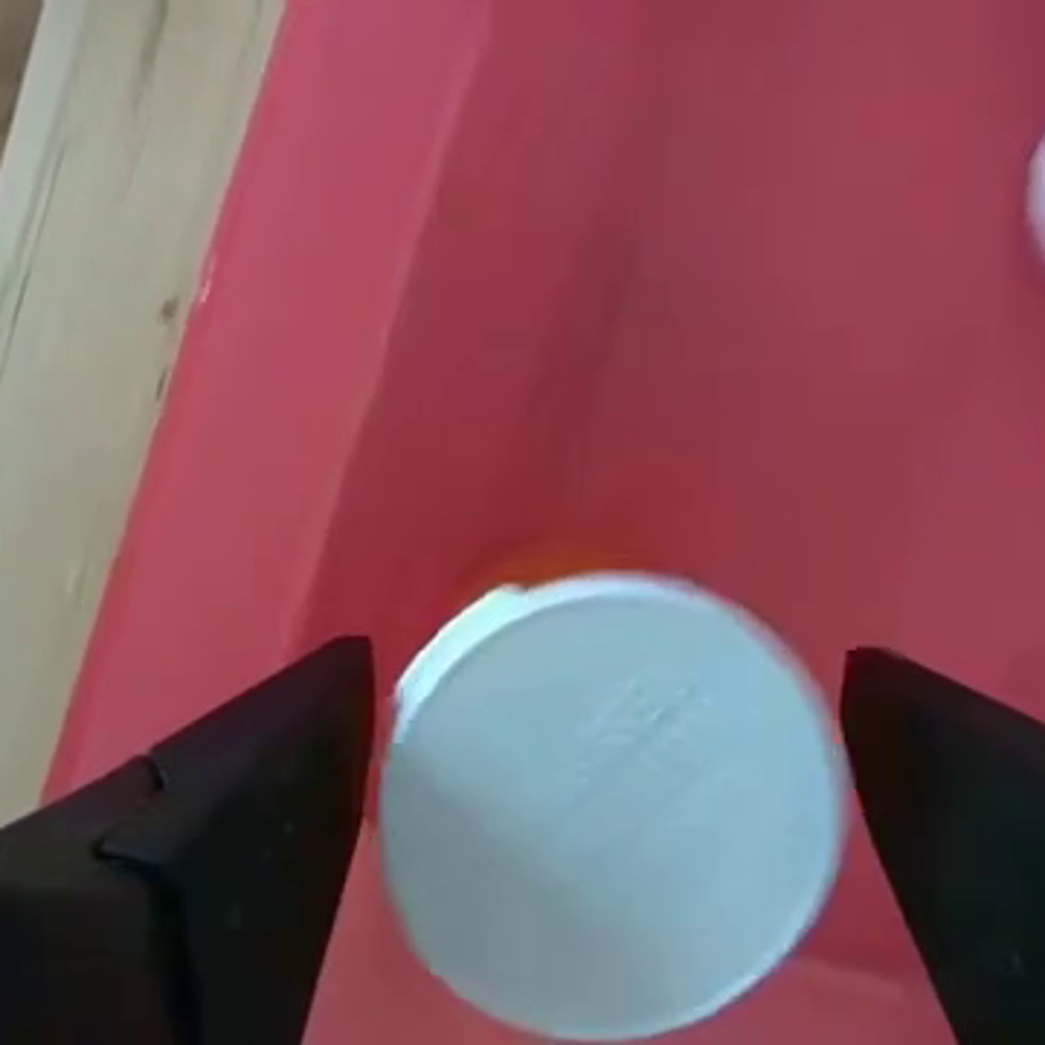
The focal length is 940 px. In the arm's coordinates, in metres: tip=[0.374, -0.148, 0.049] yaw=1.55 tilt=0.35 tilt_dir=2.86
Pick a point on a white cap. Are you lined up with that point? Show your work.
White cap: at (613, 799)
Going straight down, the gripper lands at: (625, 695)
Gap right in the picture ≈ -0.005 m
Gap up in the picture ≈ -0.007 m
Picture right, in the arm's axes = (cos(yaw), sin(yaw)) = (cos(1.55), sin(1.55)) = (0.021, 1.000)
Picture up, in the arm's axes = (-sin(yaw), cos(yaw)) = (-1.000, 0.021)
Move = gap right * picture right + gap up * picture up = -0.005 * (0.021, 1.000) + (-0.007) * (-1.000, 0.021) = (0.007, -0.005) m
Goal = tip + move = (0.374, -0.148) + (0.007, -0.005) = (0.381, -0.153) m
Distance to move = sqrt(0.007^2 + (-0.005)^2) = 0.009 m
Lined up (within 0.02 m)? 0.009 < 0.02, so yes
